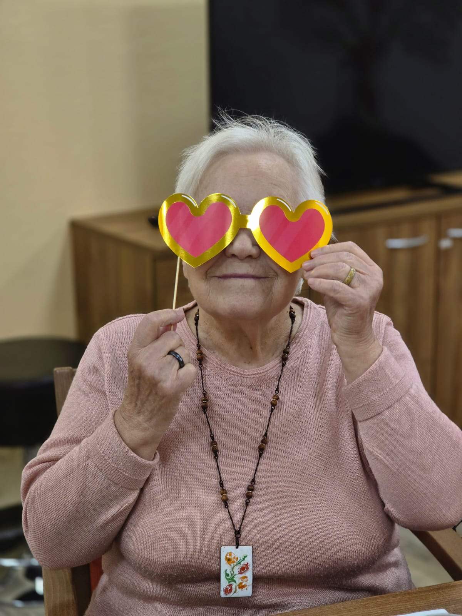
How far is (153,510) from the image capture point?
4.25ft

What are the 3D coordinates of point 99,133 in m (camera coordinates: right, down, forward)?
(-0.49, -0.65, 2.96)

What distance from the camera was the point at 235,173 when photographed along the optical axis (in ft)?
4.35

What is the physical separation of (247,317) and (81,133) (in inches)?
73.3

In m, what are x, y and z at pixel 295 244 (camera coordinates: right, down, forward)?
(0.11, -0.10, 1.28)

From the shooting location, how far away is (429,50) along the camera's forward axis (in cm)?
328

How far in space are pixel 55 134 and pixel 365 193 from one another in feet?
4.29

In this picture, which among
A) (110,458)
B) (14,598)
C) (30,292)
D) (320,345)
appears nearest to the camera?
(110,458)

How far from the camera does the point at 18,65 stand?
2738 millimetres

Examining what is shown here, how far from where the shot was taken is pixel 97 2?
2832mm

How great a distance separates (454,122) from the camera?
3441mm

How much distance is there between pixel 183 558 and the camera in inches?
49.4

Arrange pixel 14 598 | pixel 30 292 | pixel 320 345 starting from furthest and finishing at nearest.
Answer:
pixel 30 292 > pixel 14 598 > pixel 320 345

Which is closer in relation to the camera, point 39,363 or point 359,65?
point 39,363

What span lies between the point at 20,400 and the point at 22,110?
3.53ft

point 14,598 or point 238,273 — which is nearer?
point 238,273

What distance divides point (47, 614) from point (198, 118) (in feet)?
7.52

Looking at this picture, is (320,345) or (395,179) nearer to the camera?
(320,345)

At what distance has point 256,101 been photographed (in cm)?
285

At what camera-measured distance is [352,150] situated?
3.18 m

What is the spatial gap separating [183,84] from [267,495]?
2.16 m

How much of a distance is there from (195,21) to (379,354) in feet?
7.20

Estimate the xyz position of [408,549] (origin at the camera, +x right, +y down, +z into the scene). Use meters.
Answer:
(0.60, 0.81, 2.65)
